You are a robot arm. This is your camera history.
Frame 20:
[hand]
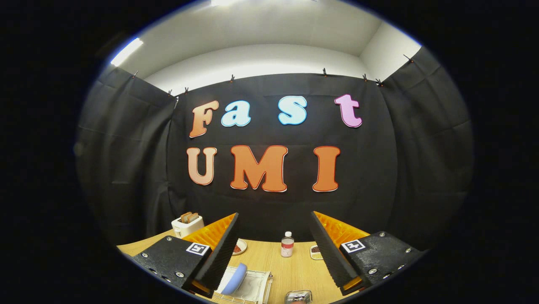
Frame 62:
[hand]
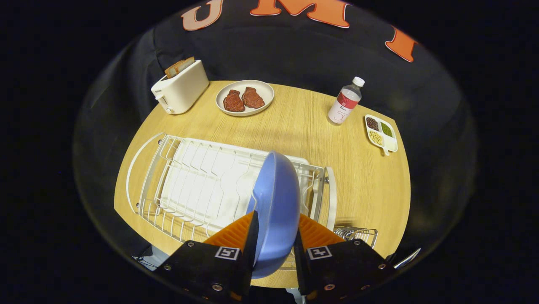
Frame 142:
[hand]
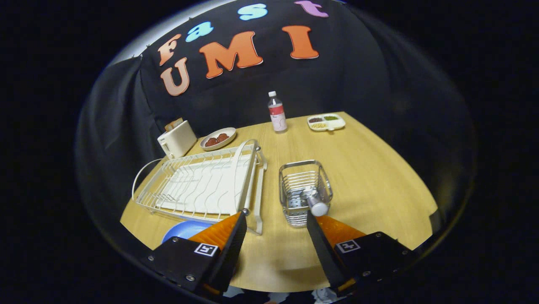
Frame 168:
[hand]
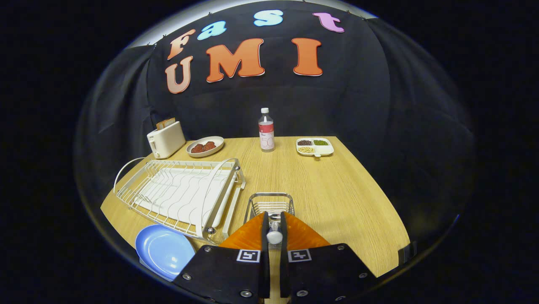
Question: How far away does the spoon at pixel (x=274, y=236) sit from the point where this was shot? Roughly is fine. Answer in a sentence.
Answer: In camera coordinates, the spoon at pixel (x=274, y=236) has a depth of 91 millimeters.

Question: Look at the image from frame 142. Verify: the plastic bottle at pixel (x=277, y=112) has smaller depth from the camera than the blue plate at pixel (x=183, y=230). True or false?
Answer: False.

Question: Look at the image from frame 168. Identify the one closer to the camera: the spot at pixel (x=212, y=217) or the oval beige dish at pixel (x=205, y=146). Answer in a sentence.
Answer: Comparing the spot at pixel (x=212, y=217) and the oval beige dish at pixel (x=205, y=146), the smaller distance from the camera belongs to the spot at pixel (x=212, y=217).

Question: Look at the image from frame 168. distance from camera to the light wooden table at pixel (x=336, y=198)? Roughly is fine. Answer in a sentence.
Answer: The light wooden table at pixel (x=336, y=198) lies at roughly 306 millimeters from the camera.

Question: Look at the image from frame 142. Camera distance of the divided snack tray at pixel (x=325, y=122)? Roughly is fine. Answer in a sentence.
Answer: The estimated depth of the divided snack tray at pixel (x=325, y=122) from the camera is 513 millimeters.

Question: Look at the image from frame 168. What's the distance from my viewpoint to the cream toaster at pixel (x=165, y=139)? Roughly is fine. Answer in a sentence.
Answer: The cream toaster at pixel (x=165, y=139) appears at a camera distance of 515 millimeters.

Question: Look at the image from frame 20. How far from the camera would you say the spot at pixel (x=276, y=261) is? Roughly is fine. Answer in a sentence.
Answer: The camera sees the spot at pixel (x=276, y=261) at a depth of 466 millimeters.

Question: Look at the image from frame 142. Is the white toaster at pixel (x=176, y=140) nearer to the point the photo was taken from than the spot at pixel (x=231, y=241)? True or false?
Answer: False.

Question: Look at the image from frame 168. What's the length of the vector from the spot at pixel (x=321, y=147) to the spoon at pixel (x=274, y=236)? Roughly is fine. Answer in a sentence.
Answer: A straight line from the spot at pixel (x=321, y=147) to the spoon at pixel (x=274, y=236) would be 485 millimeters long.

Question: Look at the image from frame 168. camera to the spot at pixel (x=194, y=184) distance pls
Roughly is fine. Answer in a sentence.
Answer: Measured from the camera, the spot at pixel (x=194, y=184) is 363 millimeters away.

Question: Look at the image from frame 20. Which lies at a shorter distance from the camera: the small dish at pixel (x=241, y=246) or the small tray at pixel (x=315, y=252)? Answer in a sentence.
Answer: Comparing the small dish at pixel (x=241, y=246) with the small tray at pixel (x=315, y=252), the nearer to the camera is the small tray.

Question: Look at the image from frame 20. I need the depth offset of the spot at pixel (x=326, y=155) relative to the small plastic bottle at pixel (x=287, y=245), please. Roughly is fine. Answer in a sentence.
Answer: The distance from the camera to the spot at pixel (x=326, y=155) exceeds that to the small plastic bottle at pixel (x=287, y=245) by 237 millimeters.

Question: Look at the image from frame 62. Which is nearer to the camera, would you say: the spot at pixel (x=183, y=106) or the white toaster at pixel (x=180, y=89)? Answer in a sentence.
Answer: Comparing how far the spot at pixel (x=183, y=106) and the white toaster at pixel (x=180, y=89) are from the camera, the nearer is the white toaster at pixel (x=180, y=89).

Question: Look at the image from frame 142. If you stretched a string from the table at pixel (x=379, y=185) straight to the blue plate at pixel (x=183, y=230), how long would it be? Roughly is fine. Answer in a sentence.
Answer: Between the table at pixel (x=379, y=185) and the blue plate at pixel (x=183, y=230), the distance is 460 millimeters.

